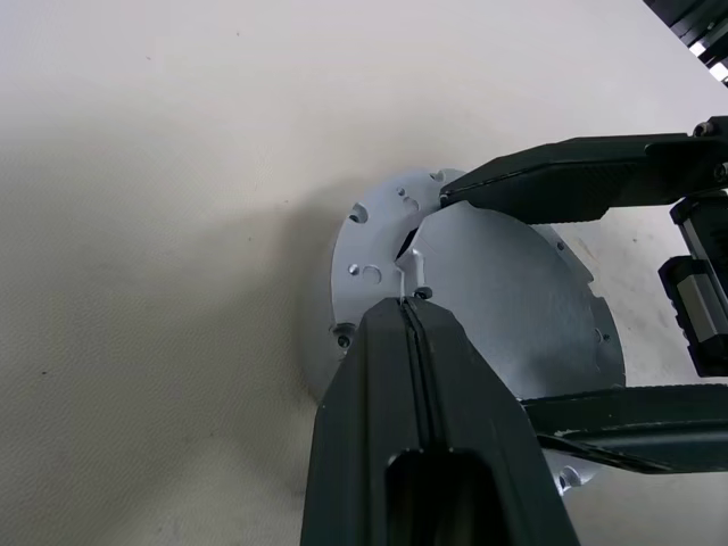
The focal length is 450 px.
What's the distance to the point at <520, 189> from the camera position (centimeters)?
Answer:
12.7 cm
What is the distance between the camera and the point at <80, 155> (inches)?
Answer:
4.8 in
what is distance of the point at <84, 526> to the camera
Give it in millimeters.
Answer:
90 mm
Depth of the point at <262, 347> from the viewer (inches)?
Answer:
4.7 in
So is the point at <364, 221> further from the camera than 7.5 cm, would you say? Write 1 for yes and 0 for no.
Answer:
1
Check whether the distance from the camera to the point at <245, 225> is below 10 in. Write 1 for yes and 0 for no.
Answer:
1
